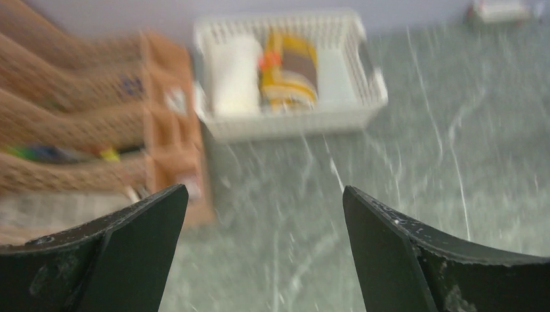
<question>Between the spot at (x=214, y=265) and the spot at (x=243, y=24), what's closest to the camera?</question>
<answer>the spot at (x=214, y=265)</answer>
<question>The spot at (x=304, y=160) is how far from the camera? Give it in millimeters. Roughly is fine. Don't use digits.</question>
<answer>four hundred seventy-seven millimetres</answer>
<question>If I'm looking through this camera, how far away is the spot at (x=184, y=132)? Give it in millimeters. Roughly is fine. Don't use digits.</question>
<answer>four hundred forty-three millimetres</answer>
